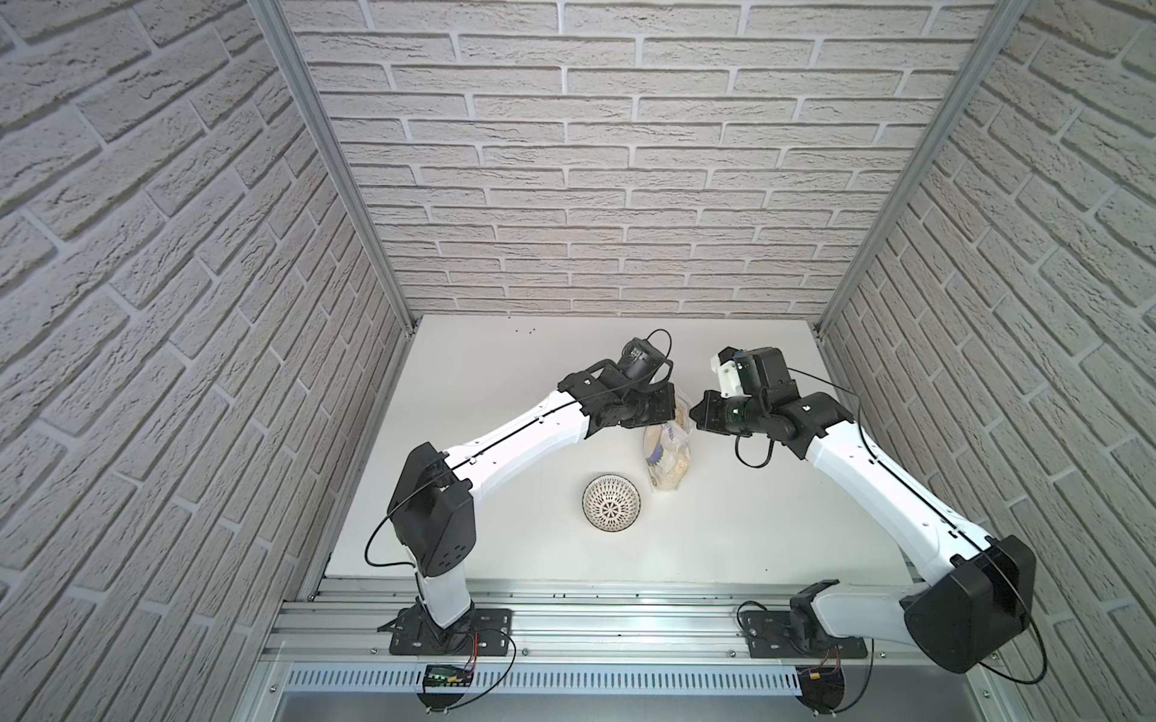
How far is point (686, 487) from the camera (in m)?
0.916
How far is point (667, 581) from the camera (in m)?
0.813
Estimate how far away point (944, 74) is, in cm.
78.9
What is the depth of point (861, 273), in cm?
109.7
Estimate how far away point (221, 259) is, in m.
0.630
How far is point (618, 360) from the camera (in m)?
0.651
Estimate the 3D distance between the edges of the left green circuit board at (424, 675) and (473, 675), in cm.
8.6
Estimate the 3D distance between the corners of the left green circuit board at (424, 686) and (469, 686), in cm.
7.2
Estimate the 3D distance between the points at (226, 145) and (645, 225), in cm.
76.3
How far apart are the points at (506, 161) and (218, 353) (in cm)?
61.2
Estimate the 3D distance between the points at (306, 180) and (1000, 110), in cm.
123.2
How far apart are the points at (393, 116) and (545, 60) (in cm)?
31.8
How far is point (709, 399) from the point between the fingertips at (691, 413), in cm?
11.1
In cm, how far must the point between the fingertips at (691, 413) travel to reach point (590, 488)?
25.2
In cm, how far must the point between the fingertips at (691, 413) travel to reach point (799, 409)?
26.8
